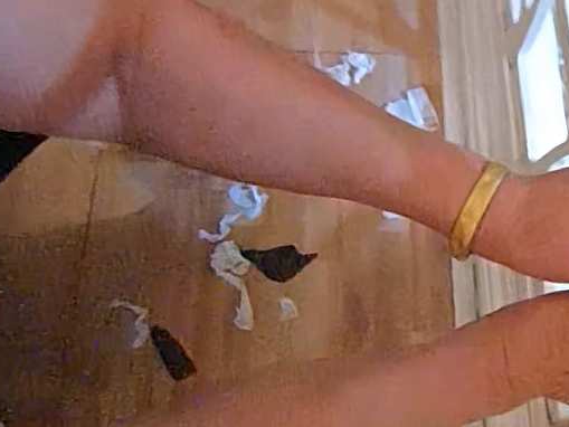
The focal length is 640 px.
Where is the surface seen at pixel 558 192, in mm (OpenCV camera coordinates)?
(144, -11, 328)

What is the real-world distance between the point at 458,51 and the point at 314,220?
321 millimetres

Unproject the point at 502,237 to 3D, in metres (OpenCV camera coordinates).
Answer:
(0.116, 0.013, 0.334)

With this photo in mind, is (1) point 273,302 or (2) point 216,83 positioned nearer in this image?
(2) point 216,83

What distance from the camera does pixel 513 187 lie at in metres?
0.338

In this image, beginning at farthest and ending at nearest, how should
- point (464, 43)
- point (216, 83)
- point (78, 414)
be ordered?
point (464, 43) > point (78, 414) > point (216, 83)

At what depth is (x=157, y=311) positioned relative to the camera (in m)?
0.721

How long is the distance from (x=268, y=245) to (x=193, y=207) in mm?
99

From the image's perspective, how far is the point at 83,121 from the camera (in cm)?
34.9

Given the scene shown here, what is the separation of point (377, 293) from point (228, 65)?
41.6cm

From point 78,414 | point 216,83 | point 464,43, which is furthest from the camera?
point 464,43

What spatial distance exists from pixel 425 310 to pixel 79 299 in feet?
1.241

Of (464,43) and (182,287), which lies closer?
(182,287)

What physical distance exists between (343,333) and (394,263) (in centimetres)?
9.5

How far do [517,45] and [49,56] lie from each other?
0.563 metres

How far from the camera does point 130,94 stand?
334 millimetres

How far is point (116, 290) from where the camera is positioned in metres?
0.723

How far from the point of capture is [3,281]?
27.73 inches

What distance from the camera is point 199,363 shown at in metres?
0.702

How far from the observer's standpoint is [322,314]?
27.63 inches

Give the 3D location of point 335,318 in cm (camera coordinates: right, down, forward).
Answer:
(5.6, 11.5, 69.7)

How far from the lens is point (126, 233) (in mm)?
740

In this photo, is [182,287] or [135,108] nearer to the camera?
[135,108]
